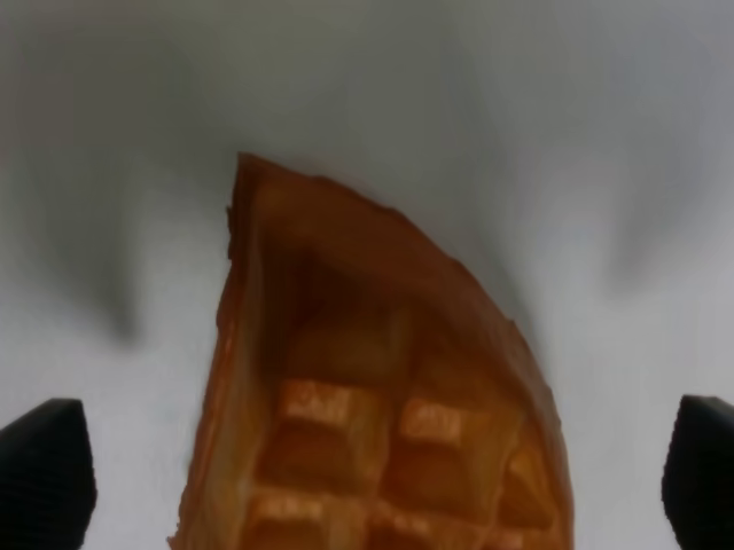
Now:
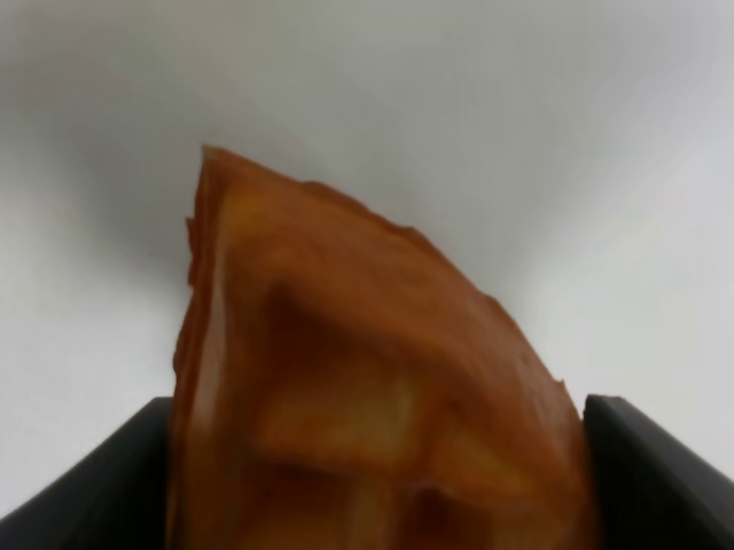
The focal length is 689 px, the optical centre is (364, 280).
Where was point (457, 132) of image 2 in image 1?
[561, 129]
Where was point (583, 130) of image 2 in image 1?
[695, 141]
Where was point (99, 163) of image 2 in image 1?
[181, 124]
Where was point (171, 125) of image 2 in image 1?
[261, 91]
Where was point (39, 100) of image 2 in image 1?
[126, 49]
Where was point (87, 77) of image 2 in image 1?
[180, 30]
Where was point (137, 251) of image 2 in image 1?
[209, 223]
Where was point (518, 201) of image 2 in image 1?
[616, 210]
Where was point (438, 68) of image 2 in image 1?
[552, 58]
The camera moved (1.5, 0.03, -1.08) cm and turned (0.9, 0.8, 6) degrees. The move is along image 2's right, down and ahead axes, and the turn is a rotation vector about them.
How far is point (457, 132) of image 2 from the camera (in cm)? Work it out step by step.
In image 1: (561, 129)
Lens distortion: small
With the camera's turn undone = (561, 129) rotated by (-0.9, -0.8, -6) degrees = (534, 122)
Parallax in x = 534 − 457 = 77 px
Pixels from centre = 534 − 364 = 170 px
Depth = (focal length × move right − pixels from centre × move ahead) / parallax = (689 × 1.5 − 170 × (-1.08)) / 77 = (1033.5 − (-183.6)) / 77 = 1217.1 / 77 = 15.8 cm
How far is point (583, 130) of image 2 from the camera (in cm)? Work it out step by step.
In image 1: (695, 141)
Lens distortion: small
With the camera's turn undone = (695, 141) rotated by (-0.9, -0.8, -6) degrees = (667, 120)
Parallax in x = 667 − 583 = 84 px
Pixels from centre = 667 − 364 = 303 px
Depth = (focal length × move right − pixels from centre × move ahead) / parallax = (689 × 1.5 − 303 × (-1.08)) / 84 = (1033.5 − (-327.24)) / 84 = 1360.74 / 84 = 16.2 cm
